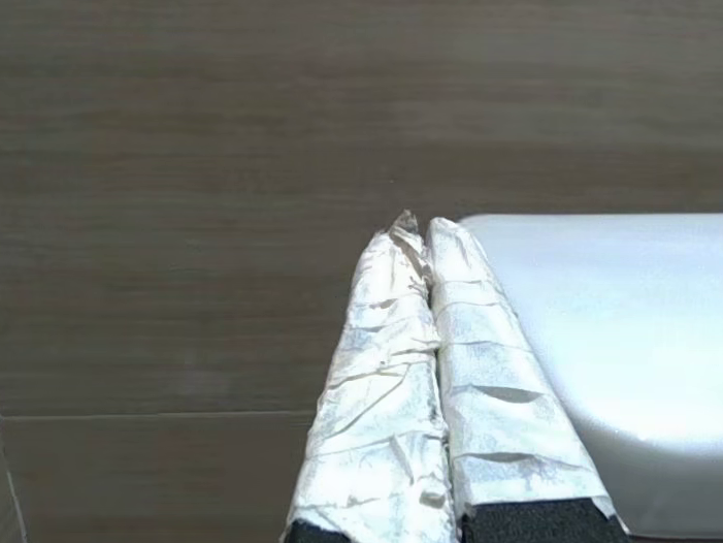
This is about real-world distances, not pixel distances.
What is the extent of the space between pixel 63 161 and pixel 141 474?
0.724 feet

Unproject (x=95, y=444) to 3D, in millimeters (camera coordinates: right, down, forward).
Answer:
(-181, 118, 450)

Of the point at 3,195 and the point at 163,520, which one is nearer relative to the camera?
the point at 3,195

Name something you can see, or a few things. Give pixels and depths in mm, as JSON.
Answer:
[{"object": "tiled wall", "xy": [160, 159], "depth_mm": 383}]

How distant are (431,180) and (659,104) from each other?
0.453ft

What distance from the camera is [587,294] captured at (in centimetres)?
22.4

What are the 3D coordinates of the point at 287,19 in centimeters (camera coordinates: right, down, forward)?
(-4.0, -13.5, 36.0)

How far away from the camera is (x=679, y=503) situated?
15.4 cm

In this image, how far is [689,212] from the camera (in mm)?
412

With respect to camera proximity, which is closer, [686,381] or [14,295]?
[686,381]

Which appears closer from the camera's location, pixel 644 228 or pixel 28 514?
pixel 644 228

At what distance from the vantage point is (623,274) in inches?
9.53

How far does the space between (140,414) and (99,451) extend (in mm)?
43

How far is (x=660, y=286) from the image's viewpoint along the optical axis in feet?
0.760

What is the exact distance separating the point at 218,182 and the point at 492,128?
0.532 ft

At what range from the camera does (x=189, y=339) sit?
1.398 ft

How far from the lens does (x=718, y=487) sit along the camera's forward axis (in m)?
0.153

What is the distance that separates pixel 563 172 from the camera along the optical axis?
0.399 meters
